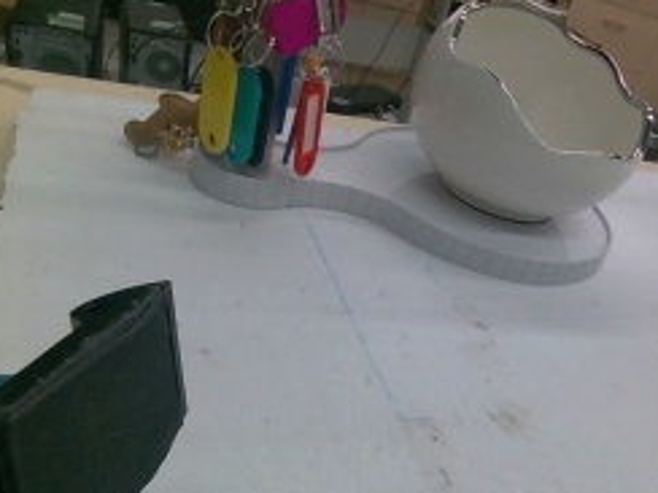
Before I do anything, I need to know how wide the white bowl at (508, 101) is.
approx. 12.4 centimetres
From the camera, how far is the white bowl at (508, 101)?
approx. 27.9 centimetres
